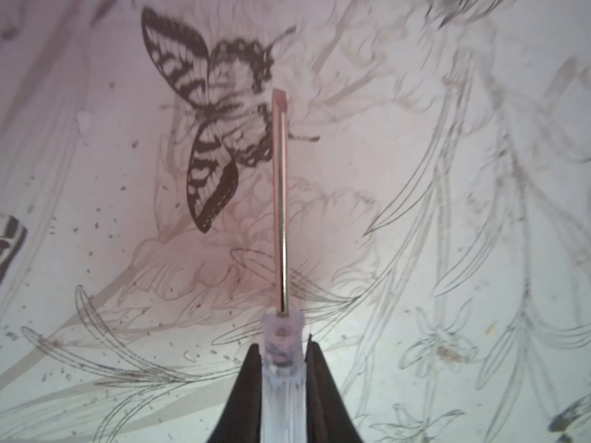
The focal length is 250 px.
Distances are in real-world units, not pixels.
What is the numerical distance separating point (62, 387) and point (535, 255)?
236mm

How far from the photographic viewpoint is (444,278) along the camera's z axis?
128mm

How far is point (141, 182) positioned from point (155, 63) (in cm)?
4.9

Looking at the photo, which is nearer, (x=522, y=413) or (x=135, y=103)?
(x=135, y=103)

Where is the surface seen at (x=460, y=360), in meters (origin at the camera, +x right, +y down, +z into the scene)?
(0.083, 0.066, 0.133)

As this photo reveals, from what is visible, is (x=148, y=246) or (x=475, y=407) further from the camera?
(x=475, y=407)

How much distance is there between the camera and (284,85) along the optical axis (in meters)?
0.111

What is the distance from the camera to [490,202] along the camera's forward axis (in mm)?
126

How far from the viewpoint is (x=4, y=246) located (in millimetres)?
104

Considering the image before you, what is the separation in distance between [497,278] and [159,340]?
0.546 ft

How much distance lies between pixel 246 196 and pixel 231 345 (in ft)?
0.220

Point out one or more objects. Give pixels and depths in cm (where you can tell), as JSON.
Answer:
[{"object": "worktop", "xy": [472, 192], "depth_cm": 12.5}, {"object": "screwdriver", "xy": [281, 229]}]

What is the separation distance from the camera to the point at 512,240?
5.10 inches

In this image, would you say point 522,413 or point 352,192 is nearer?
point 352,192

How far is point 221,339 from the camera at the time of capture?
118 millimetres

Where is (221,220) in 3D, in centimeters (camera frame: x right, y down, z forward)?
(-3.4, -0.1, 11.3)

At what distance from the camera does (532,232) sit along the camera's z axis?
0.130 m

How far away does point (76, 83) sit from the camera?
10.1 centimetres
